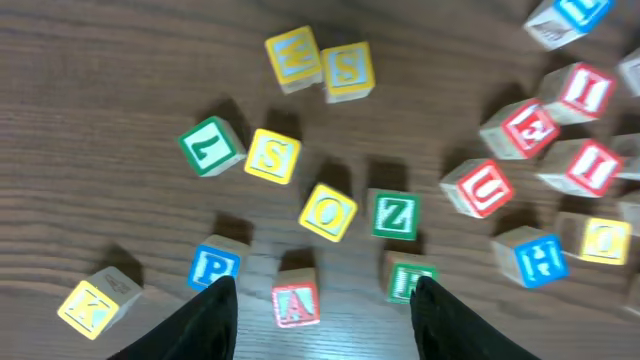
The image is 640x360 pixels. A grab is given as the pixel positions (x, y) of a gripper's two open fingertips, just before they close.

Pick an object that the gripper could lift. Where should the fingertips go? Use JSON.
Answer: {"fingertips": [[388, 241], [390, 177]]}

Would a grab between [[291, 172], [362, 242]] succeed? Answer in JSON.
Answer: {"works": false, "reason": "blocked"}

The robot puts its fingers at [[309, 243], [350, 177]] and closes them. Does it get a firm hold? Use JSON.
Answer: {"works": true}

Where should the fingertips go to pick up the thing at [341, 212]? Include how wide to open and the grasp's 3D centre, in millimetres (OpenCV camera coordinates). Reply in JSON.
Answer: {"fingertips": [[310, 251], [347, 166]], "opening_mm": 67, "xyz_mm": [4, 21, 235]}

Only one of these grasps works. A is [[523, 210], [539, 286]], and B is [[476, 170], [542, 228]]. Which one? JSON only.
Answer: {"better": "A", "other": "finger_hits_object"}

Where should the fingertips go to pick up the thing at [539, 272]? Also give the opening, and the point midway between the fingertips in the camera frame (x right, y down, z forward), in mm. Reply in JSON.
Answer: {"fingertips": [[485, 223], [545, 288]], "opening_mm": 69, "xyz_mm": [144, 56, 240]}

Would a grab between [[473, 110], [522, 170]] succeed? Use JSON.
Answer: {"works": true}

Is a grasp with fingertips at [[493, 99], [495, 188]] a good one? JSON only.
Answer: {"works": false, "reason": "blocked"}

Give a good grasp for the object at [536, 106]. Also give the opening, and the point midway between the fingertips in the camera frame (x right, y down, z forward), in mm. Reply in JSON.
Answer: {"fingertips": [[507, 172], [511, 91]], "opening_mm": 59, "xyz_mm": [136, -35, 235]}

